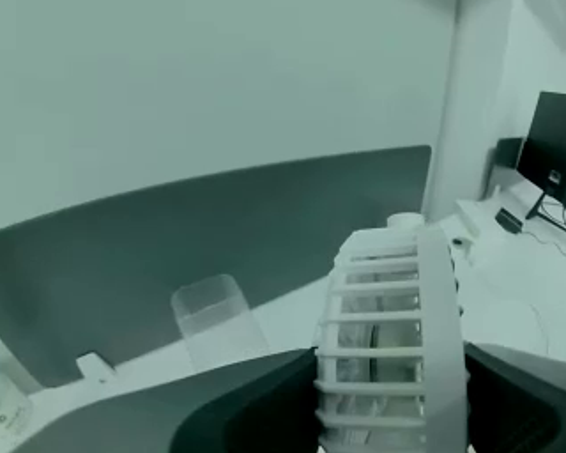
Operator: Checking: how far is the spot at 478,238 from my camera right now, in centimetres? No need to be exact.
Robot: approximately 59 centimeters
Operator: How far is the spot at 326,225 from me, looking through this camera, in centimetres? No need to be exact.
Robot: approximately 48 centimeters
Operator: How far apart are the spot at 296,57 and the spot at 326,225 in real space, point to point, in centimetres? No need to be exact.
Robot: approximately 41 centimeters
